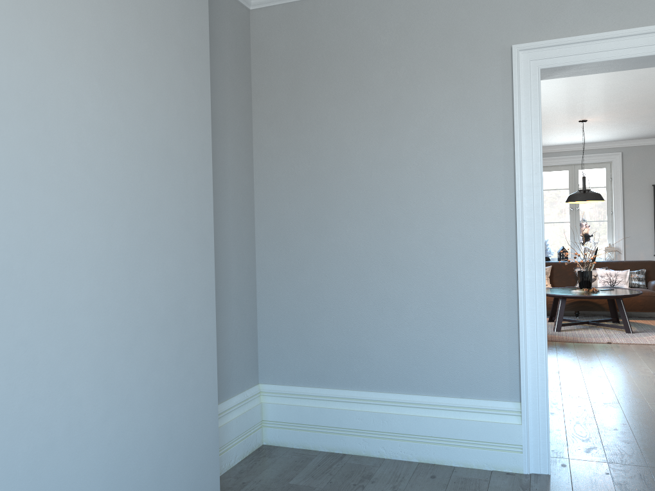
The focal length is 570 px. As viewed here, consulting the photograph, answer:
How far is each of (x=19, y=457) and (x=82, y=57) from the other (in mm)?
1223

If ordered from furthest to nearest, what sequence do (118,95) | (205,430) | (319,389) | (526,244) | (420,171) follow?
(319,389) → (420,171) → (526,244) → (205,430) → (118,95)

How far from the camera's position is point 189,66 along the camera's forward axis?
240 centimetres

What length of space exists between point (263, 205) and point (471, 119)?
51.8 inches

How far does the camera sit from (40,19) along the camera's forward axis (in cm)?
168

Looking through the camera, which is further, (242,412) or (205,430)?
(242,412)

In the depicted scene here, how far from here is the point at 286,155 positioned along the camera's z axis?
11.2 feet

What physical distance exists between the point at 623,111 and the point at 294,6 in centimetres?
527

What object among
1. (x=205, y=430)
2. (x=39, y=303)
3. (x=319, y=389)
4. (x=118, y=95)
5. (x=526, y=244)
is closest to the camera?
(x=39, y=303)

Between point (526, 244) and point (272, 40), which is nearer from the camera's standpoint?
point (526, 244)

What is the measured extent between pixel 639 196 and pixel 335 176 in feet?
25.2

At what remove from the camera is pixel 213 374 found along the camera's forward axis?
2.52 meters

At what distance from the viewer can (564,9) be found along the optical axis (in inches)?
113

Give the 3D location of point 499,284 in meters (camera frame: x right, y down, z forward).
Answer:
(0.90, 0.20, 2.99)

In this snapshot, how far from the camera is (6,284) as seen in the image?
156 centimetres

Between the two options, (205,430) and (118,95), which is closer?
(118,95)

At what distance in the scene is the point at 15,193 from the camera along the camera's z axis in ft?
5.22

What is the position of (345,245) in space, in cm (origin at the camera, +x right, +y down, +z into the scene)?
(10, 0, 330)

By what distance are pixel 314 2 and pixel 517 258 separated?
6.15ft

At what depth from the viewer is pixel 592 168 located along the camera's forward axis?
9418 millimetres

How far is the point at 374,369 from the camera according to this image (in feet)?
10.6

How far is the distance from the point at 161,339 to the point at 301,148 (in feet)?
5.24

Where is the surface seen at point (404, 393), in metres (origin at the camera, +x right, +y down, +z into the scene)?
(0.43, 0.83, 3.18)
